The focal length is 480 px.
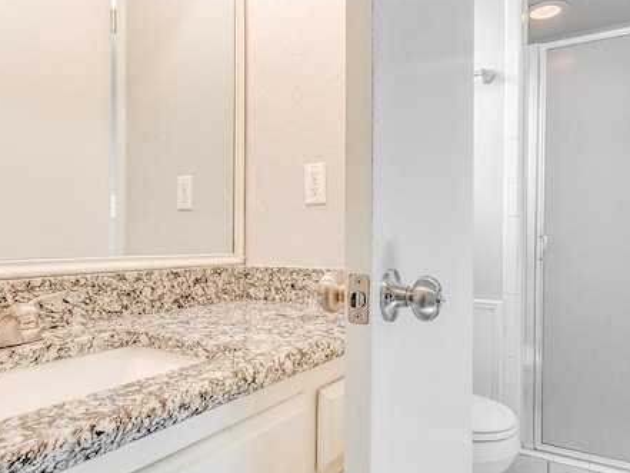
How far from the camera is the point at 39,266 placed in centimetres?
97

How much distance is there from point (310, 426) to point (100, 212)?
27.9 inches

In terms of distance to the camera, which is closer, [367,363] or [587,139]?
[367,363]

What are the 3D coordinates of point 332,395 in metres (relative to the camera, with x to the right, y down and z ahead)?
(0.03, 0.28, 0.85)

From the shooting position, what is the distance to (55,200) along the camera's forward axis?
1042 mm

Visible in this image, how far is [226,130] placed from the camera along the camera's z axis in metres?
1.45

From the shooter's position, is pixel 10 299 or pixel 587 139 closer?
pixel 10 299

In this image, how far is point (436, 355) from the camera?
31.0 inches

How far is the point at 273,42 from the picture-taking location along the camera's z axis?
1433 millimetres

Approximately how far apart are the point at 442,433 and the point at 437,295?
1.01 feet

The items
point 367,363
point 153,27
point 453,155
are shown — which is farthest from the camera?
point 153,27

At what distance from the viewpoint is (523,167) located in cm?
187

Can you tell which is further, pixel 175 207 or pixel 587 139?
pixel 587 139

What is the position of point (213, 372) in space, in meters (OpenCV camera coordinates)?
(-0.14, 0.18, 0.64)

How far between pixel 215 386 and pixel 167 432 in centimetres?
8

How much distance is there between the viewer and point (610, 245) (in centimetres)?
196

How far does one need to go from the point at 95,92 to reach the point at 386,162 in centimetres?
86

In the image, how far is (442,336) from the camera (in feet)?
2.67

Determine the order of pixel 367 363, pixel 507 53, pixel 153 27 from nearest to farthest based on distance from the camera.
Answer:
pixel 367 363
pixel 153 27
pixel 507 53

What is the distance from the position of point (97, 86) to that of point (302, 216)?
2.01ft

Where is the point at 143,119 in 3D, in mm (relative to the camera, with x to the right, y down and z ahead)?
(-448, -306, 1248)

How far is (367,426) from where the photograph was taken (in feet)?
1.85

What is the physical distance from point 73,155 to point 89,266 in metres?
0.26
